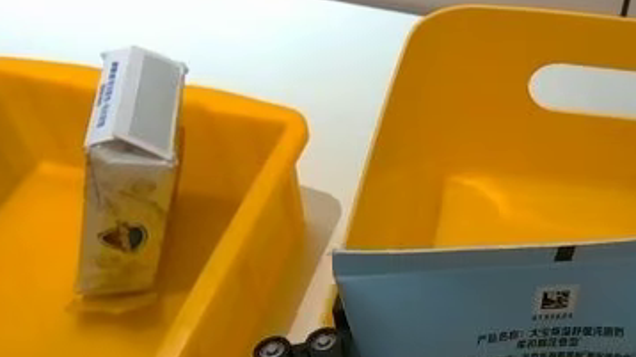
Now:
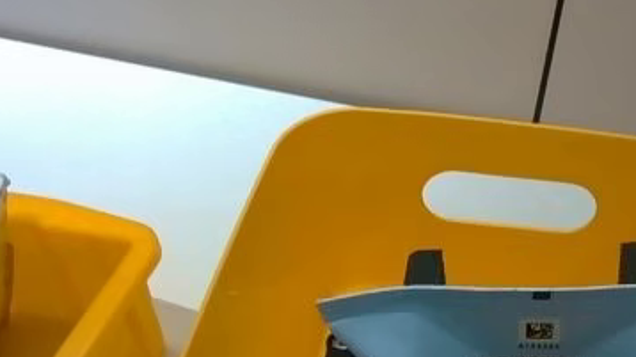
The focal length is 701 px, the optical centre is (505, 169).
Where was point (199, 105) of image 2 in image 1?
[318, 21]
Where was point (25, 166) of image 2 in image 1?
hidden
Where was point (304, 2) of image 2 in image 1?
out of view
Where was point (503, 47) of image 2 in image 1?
out of view
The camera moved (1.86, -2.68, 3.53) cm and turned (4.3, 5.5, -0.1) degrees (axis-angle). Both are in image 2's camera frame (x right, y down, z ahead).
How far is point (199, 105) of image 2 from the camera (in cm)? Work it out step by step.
Same point in image 1: (318, 21)
Lens distortion: small
Corrected for the turn = (318, 21) rotated by (-4.3, -5.5, 0.1) degrees = (247, 71)
Disparity in x = 247 - 199 = 48 px
Pixels from centre = 247 - 505 = -258 px
Depth = (focal length * move right - pixels from centre * move ahead) / disparity = (701 * 1.86 - (-258) * 3.53) / 48 = (1303.86 - (-910.74)) / 48 = 2214.6 / 48 = 46.1 cm
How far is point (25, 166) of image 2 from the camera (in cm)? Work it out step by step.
Same point in image 1: hidden, so can't triangulate
Depth by eye ~ 39.5 cm
